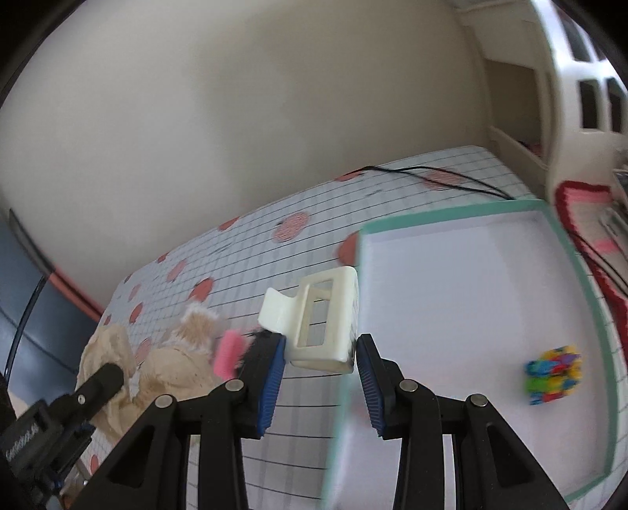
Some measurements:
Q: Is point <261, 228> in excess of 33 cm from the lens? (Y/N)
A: Y
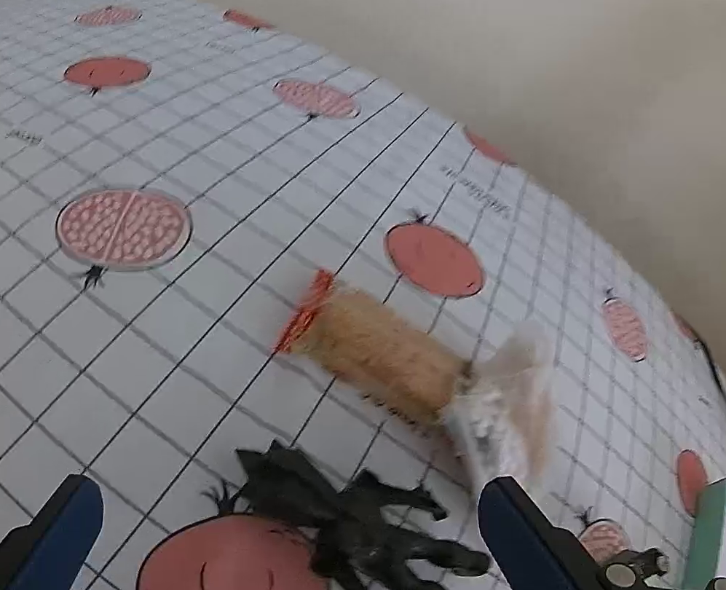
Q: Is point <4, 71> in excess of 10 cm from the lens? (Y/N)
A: Y
